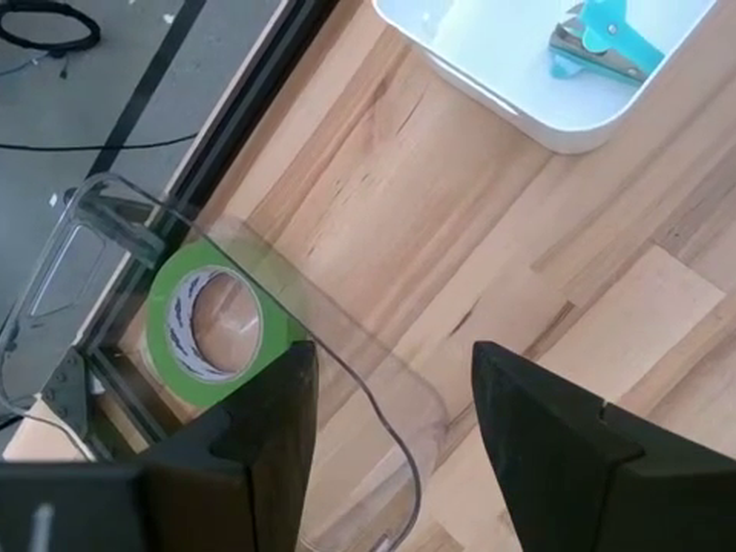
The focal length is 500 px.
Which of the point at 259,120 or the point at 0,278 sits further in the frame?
the point at 0,278

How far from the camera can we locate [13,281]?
1.717 metres

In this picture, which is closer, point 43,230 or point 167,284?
point 167,284

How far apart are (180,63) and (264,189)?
1.338 m

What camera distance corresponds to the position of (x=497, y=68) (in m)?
0.295

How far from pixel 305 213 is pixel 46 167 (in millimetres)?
1728

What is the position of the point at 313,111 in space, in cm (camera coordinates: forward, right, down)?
(34.3, -3.8, -11.4)

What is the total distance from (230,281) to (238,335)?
1.57 inches

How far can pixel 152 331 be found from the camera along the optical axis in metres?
0.357

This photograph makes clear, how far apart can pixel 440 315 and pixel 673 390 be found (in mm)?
130

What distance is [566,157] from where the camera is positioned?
11.17 inches

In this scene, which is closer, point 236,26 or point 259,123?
point 259,123

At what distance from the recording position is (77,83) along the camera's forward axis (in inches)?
63.76

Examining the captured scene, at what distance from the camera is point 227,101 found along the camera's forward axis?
0.349 meters

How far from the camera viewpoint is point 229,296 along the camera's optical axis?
1.193 feet

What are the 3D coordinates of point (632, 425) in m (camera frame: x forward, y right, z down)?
(0.069, 0.036, 0.021)

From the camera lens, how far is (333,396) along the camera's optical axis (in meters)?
0.335

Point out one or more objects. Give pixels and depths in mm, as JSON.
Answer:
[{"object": "blue stapler remover", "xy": [601, 37], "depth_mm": 238}]
